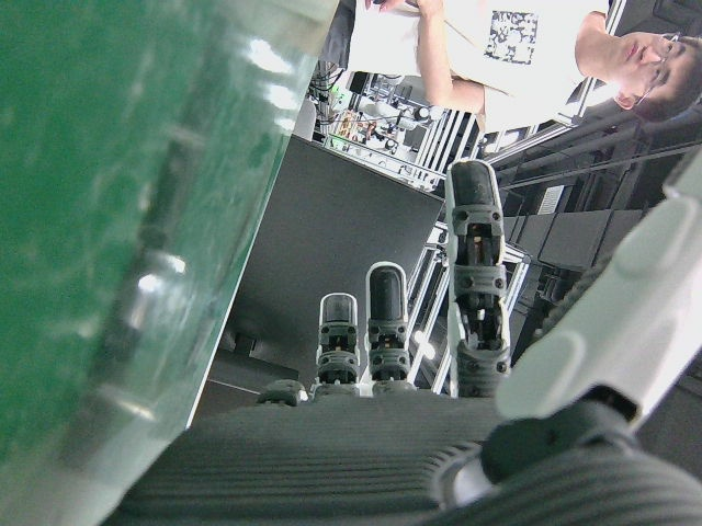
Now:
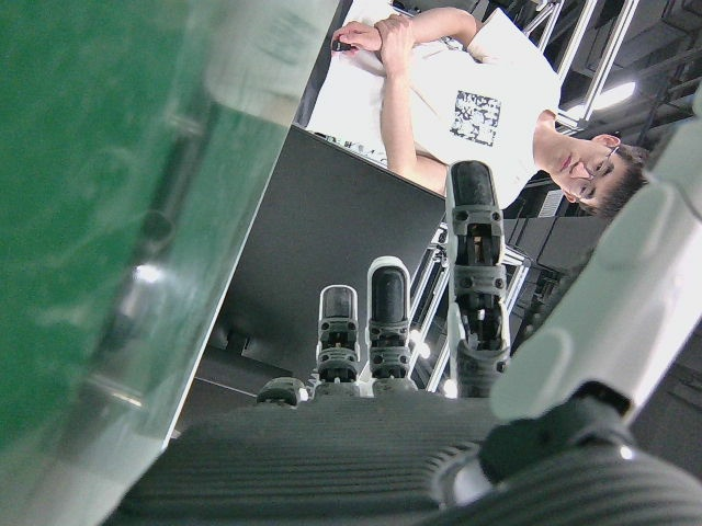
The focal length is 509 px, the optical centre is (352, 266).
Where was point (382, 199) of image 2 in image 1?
[380, 203]
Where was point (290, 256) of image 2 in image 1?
[293, 260]
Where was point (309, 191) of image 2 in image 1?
[310, 196]
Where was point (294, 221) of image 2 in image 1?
[297, 226]
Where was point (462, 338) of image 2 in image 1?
moved
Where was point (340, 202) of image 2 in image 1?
[340, 206]
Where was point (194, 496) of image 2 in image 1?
on the gripper
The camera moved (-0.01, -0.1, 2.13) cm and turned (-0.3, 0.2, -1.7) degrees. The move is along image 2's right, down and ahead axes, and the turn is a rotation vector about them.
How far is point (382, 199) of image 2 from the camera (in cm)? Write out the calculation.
Match in image 1: (380, 203)
Lens distortion: small
Without the rotation = (380, 203) rotated by (0.3, -0.2, 1.7) degrees = (380, 201)
Parallax in x = 380 - 382 = -2 px, too small to triangulate
Estimated depth ~ 51.0 cm
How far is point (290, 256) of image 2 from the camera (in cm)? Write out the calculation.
Match in image 1: (293, 260)
Lens distortion: small
Without the rotation = (293, 260) rotated by (0.3, -0.2, 1.7) degrees = (291, 256)
Parallax in x = 291 - 290 = 1 px, too small to triangulate
Estimated depth ~ 56.1 cm
